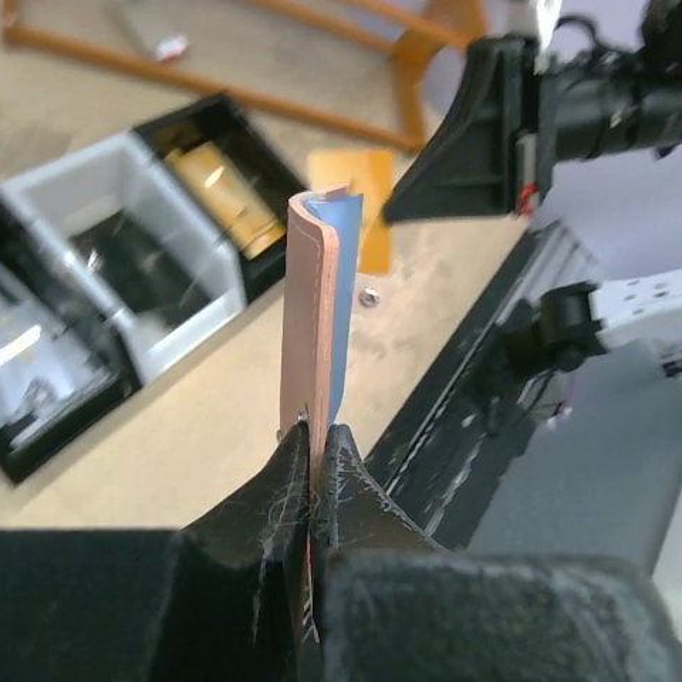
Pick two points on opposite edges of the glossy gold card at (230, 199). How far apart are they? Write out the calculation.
Physical size ~ 12.6 cm
Edge pixels: (190, 151), (269, 246)
Size in the image = sqrt((269 - 190)**2 + (246 - 151)**2) = 124 px
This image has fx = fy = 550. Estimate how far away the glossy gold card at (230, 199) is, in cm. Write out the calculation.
Distance from the camera = focal length * physical size / size in the image = 550 * 12.6 / 124 = 55.9 cm
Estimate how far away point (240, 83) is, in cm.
66.5
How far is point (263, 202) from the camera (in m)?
0.598
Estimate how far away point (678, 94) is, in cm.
32.5
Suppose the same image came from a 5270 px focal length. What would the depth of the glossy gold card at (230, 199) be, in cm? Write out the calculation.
Distance from the camera = focal length * physical size / size in the image = 5270 * 12.6 / 124 = 535.5 cm
